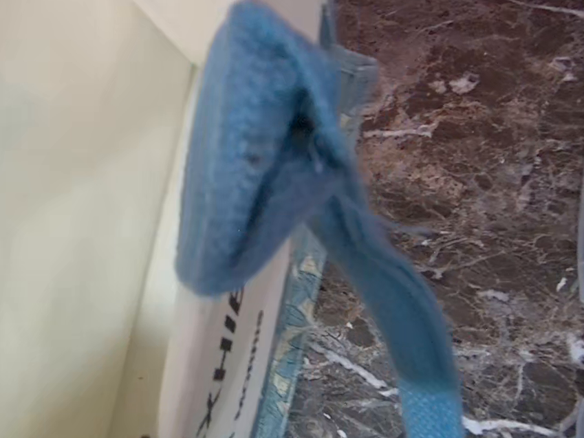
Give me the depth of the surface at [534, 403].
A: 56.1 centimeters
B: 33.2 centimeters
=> B
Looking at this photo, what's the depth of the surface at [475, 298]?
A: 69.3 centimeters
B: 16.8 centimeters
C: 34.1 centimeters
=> C
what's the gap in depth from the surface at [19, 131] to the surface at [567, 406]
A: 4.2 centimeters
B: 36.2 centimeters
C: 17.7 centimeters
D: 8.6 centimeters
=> C
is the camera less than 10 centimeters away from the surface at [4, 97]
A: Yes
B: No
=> B
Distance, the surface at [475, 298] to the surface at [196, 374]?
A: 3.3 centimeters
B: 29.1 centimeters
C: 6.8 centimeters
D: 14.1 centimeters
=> B
